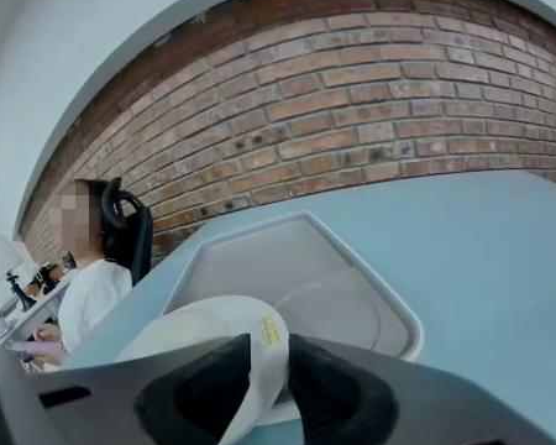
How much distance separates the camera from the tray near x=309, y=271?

0.214 meters from the camera.

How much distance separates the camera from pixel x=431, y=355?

0.099 meters from the camera.

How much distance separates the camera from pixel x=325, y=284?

0.183 meters from the camera.

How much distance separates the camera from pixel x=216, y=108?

0.541 meters from the camera.

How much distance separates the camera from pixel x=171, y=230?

0.744 meters from the camera.

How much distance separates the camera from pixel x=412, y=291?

0.164 meters from the camera.

